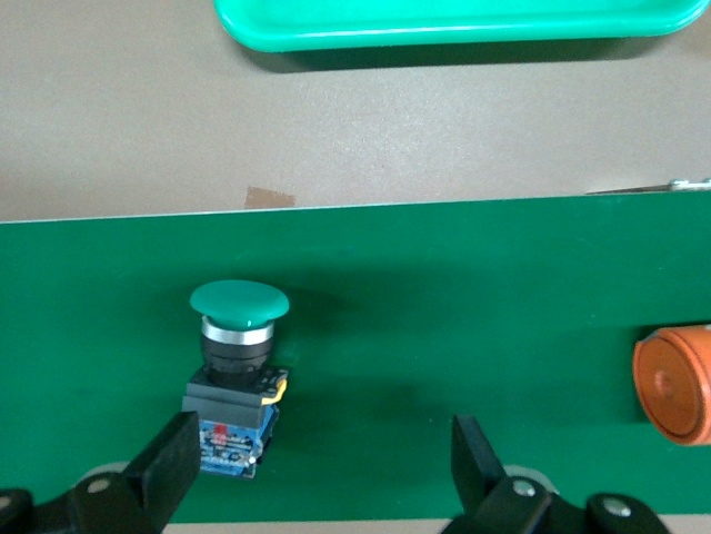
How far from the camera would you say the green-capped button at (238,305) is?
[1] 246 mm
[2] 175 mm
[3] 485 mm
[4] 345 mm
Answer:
2
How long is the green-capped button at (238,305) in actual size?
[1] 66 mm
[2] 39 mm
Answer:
2
